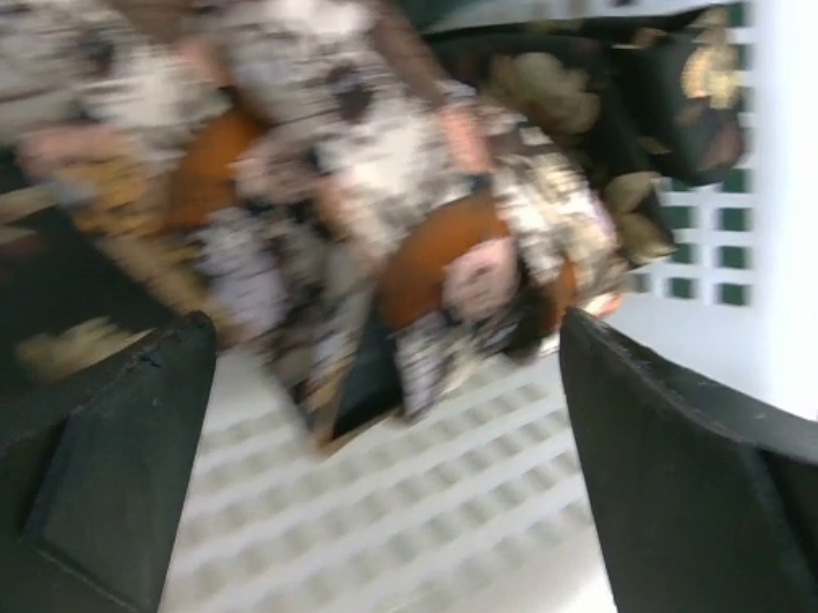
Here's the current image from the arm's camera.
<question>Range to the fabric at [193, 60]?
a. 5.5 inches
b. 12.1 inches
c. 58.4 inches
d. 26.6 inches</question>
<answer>a</answer>
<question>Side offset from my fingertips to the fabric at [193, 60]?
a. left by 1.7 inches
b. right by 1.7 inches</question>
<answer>a</answer>
